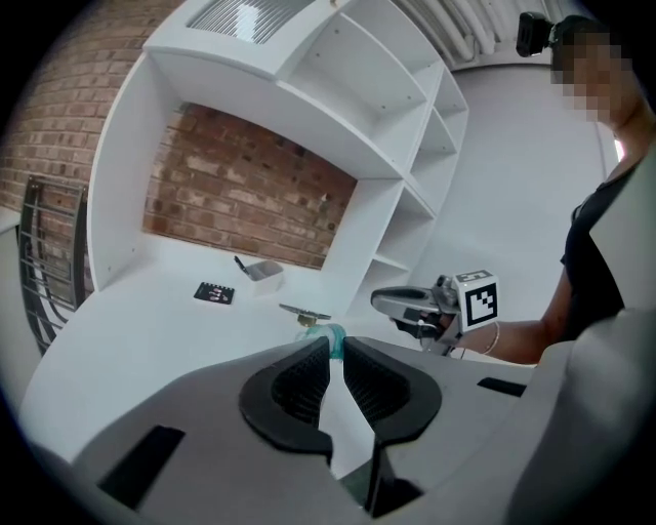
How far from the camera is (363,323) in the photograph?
0.565 meters

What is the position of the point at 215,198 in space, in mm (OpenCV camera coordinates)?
(-409, -223, 448)

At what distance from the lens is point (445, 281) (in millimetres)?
223

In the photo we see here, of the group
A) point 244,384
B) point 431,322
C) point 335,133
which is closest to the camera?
point 244,384

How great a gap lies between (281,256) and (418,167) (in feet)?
2.626

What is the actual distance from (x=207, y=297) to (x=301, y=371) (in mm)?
414

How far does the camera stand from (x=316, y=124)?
300 millimetres

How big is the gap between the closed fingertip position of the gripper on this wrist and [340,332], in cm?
1.0

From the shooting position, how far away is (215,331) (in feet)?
0.895

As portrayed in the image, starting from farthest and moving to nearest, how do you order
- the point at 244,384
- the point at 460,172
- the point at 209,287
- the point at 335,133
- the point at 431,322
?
the point at 460,172, the point at 209,287, the point at 335,133, the point at 431,322, the point at 244,384

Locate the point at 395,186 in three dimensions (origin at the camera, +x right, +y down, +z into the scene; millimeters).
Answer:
(194, -235, 434)

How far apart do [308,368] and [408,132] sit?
0.635 metres

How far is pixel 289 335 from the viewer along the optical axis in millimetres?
369

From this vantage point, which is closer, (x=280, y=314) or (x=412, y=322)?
(x=412, y=322)

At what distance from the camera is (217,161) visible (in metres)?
0.400

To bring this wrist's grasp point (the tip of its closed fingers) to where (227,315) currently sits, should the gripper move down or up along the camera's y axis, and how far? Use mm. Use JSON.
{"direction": "down", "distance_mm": 79}

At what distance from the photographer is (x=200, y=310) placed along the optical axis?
0.297 meters

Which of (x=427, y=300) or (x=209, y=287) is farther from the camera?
(x=209, y=287)

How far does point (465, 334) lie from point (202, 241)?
76.2 cm

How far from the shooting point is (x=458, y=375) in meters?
0.045

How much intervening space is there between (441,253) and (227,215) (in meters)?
0.991

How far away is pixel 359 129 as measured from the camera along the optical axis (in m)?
0.510

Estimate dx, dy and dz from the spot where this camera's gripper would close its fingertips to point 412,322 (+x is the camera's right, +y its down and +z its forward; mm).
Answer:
(113, 38, 100)

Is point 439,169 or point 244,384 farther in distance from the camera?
point 439,169

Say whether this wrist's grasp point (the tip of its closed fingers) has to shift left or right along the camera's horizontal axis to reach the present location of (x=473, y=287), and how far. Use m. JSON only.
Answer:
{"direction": "right", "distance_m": 0.177}

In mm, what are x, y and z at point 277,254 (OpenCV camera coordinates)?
(-239, -30, 653)

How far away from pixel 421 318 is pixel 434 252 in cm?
69.7
